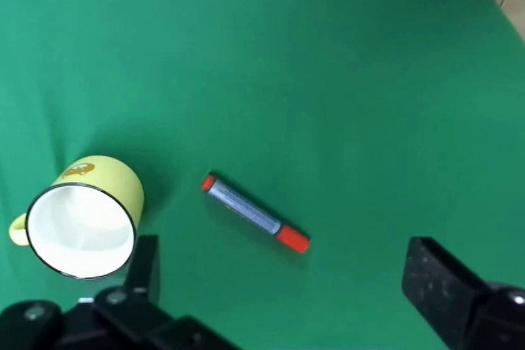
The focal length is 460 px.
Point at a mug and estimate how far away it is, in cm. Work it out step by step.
Position in the image: (119, 181)
Opposite edges: (47, 265), (134, 173)
Apparent size = √((134 − 47)² + (265 − 173)²) = 127 px
True size ≈ 11.6 cm
Distance from the camera = focal length × true size / apparent size = 460 × 11.6 / 127 = 42.0 cm
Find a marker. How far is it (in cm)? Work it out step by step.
Position in the image: (242, 207)
Opposite edges: (204, 179), (307, 248)
Apparent size = √((307 − 204)² + (248 − 179)²) = 124 px
True size ≈ 13.0 cm
Distance from the camera = focal length × true size / apparent size = 460 × 13.0 / 124 = 48.2 cm
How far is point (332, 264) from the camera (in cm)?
49.5
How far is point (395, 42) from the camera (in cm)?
39.3
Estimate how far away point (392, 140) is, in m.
0.432
